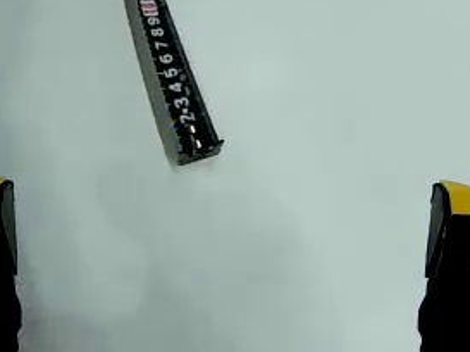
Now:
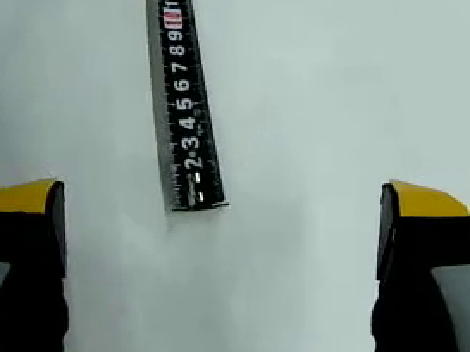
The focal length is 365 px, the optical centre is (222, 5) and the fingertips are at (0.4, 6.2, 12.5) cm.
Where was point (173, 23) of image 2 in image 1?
[150, 11]
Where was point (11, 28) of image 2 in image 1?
[7, 41]
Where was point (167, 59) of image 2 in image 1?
[151, 41]
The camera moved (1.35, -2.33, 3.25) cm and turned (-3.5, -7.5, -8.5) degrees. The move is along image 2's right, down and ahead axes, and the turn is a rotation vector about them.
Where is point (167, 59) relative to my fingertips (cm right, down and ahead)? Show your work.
In image 1: (151, 41)
Lens distortion: small
Corrected for the turn = (151, 41) rotated by (3.5, 7.5, 8.5) degrees = (197, 11)
Shift in y = 11 - 59 = -48 px
Pixels from centre = 11 - 5 = 6 px
Depth = (focal length · move down - pixels from centre · move ahead) / shift = (365 · (-2.33) - 6 · 3.25) / (-48) = (-850.45 - 19.5) / (-48) = -869.95 / (-48) = 18.1 cm
Right of the camera = (x - centre x) · depth / focal length = (167 - 222) · 18.1 / 365 = -2.7 cm
Down from the camera = (y - centre y) · depth / focal length = (59 - 5) · 18.1 / 365 = 2.7 cm
Offset = (right, down, depth) - fingertips = (-2.7, 2.7, 18.1) - (0.4, 6.2, 12.5) = (-3.1, -3.5, 5.6) cm
Is that point where the fingertips would close? no
